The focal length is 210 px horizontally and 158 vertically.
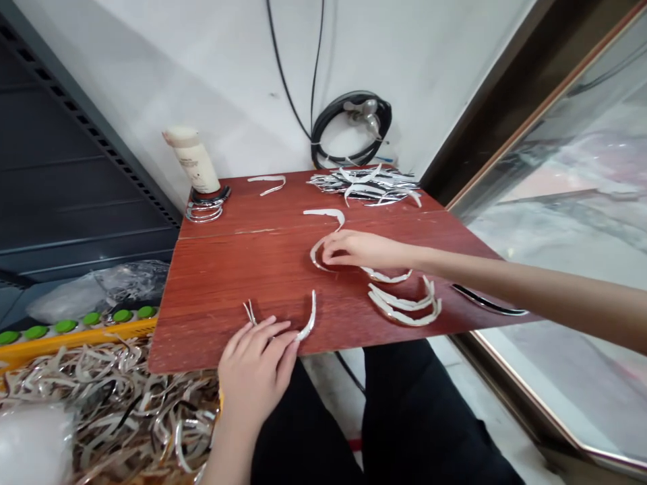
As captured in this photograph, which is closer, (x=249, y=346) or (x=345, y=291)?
(x=249, y=346)

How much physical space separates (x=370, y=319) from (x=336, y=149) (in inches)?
22.28

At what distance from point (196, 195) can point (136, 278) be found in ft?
1.66

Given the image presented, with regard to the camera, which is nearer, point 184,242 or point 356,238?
point 356,238

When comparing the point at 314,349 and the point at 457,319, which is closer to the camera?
the point at 314,349

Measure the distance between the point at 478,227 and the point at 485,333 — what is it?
2.483ft

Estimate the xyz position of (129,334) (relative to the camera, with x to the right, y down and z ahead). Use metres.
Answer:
(-0.516, 0.332, 0.482)

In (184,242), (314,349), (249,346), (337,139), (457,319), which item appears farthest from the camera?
(337,139)

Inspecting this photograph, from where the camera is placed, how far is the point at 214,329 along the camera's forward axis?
0.27 metres

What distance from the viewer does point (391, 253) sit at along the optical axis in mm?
293

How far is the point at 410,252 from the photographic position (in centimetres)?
28.7

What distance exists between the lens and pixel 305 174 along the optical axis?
60.6 centimetres

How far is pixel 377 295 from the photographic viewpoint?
0.34m

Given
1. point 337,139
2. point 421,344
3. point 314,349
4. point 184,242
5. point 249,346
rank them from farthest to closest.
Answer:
point 337,139
point 421,344
point 184,242
point 314,349
point 249,346

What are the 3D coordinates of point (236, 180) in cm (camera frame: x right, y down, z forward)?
(-23.9, -22.6, 54.9)

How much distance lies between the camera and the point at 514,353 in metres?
0.82

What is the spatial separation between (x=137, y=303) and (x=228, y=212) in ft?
1.90

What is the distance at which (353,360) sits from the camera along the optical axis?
0.75 m

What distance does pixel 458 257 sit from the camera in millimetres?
275

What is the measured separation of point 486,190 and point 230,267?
2.504ft

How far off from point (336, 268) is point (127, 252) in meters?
0.81

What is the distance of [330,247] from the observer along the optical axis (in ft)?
1.16

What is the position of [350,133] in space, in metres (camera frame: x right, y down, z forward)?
(0.065, -0.380, 0.579)
